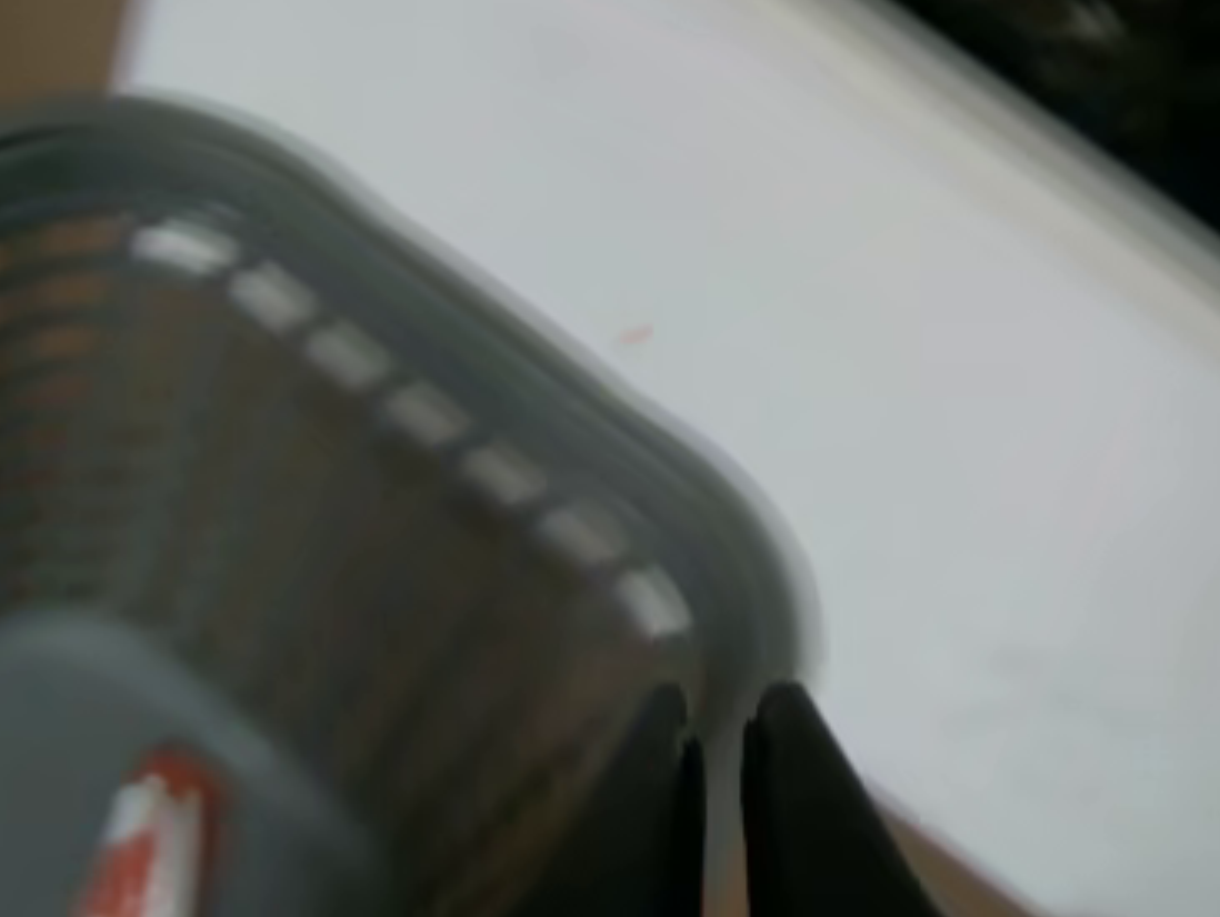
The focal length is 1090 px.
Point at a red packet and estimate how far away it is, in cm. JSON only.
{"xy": [141, 908], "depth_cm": 39.2}
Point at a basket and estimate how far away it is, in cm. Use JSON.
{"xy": [125, 475], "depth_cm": 43.3}
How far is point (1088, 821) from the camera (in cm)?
62.7
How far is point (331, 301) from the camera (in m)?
0.380
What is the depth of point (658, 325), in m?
0.596
